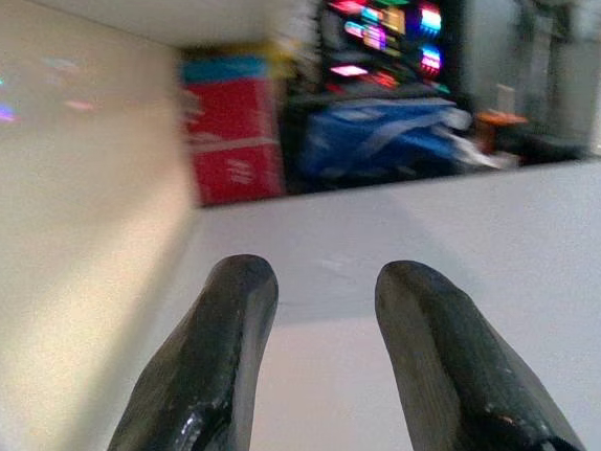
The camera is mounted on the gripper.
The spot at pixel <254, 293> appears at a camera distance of 3 inches.
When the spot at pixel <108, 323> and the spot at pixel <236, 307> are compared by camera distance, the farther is the spot at pixel <108, 323>.
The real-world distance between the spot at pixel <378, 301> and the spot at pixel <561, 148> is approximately 34 inches.
